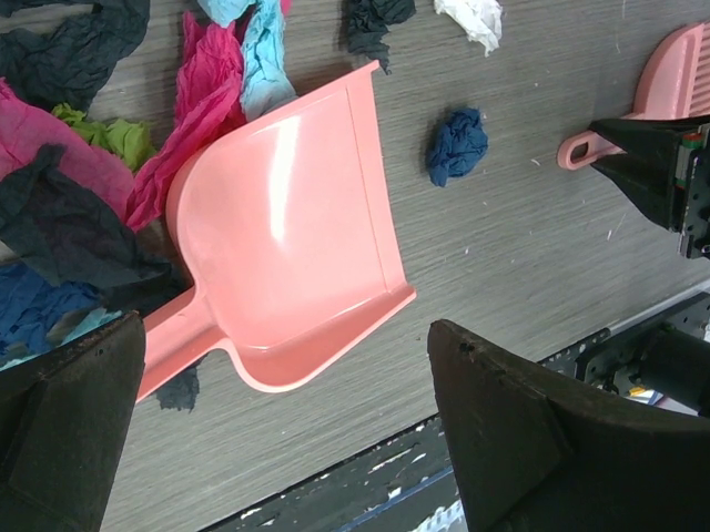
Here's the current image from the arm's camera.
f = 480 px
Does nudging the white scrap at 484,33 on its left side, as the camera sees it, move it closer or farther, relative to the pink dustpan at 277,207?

farther

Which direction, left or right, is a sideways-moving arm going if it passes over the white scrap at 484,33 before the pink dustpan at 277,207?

left

